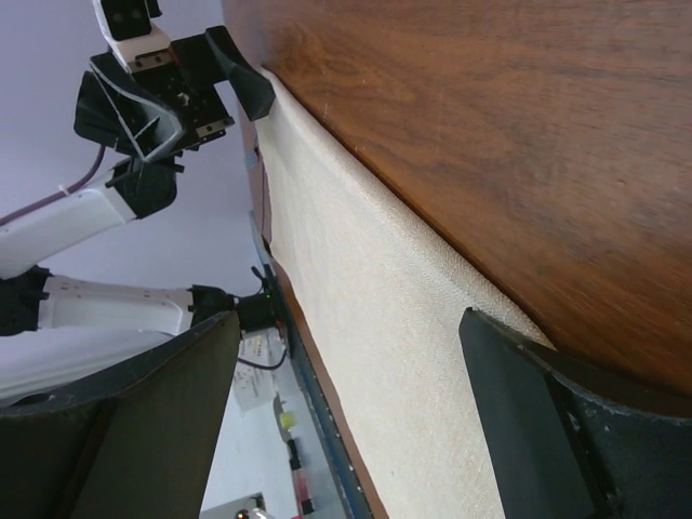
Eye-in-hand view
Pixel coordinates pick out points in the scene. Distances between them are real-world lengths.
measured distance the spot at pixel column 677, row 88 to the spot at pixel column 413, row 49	10cm.
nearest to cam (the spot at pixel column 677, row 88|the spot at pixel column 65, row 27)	The spot at pixel column 677, row 88.
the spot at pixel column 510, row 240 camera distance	12cm.
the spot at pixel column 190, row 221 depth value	90cm.
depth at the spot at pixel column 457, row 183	14cm.
